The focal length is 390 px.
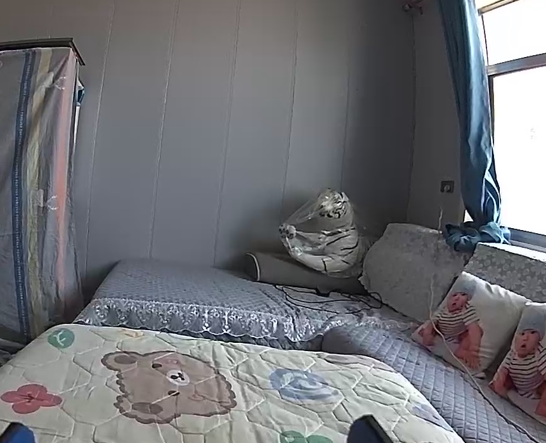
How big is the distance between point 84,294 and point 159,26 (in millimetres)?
1784

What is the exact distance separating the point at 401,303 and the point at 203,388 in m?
1.696

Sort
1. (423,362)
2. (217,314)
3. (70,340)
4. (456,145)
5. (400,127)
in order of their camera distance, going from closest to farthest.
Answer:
(70,340) → (423,362) → (217,314) → (456,145) → (400,127)

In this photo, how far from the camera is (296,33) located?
2528 mm

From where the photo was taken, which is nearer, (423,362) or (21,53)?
(423,362)

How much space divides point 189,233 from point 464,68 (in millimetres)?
2013

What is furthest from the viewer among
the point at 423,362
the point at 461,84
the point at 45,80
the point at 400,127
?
the point at 400,127

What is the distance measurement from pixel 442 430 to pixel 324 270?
5.931 ft

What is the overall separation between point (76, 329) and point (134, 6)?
7.589 feet

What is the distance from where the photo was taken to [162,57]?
2.272 metres

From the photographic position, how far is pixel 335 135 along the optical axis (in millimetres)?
2634

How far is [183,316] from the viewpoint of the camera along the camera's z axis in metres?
1.394

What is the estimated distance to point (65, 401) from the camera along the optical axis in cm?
42.0

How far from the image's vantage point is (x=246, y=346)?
74.2cm

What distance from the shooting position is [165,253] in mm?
2337

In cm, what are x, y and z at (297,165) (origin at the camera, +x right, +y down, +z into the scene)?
(16.5, -37.4, 256.1)

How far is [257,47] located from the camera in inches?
96.47

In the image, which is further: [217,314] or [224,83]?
[224,83]

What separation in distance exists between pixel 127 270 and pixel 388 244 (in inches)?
61.24

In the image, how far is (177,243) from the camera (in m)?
2.357

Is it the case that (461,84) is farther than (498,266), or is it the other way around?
(461,84)

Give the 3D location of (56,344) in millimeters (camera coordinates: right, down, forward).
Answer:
(-383, 208, 589)

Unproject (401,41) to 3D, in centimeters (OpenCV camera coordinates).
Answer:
(106.5, -147.1, 277.6)
